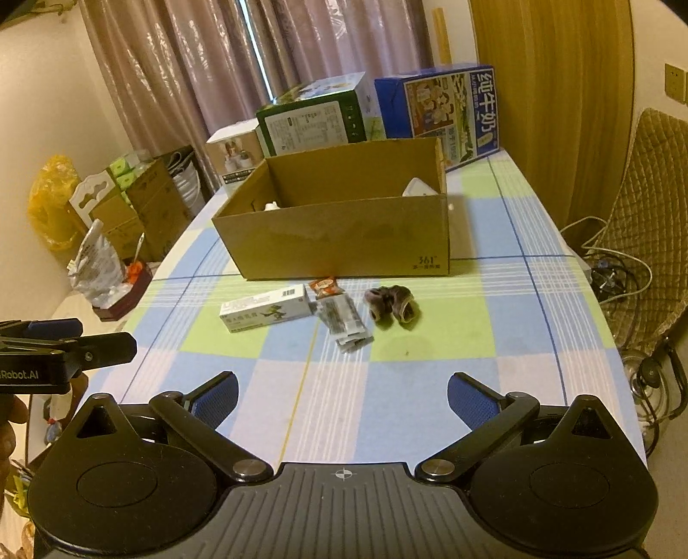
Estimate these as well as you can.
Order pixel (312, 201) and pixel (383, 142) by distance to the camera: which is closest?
pixel (383, 142)

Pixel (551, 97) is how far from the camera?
587 mm

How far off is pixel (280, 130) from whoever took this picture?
572 mm

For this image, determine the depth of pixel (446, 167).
646 mm

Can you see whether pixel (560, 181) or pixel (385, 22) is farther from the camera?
pixel (385, 22)

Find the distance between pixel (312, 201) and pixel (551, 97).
689 mm

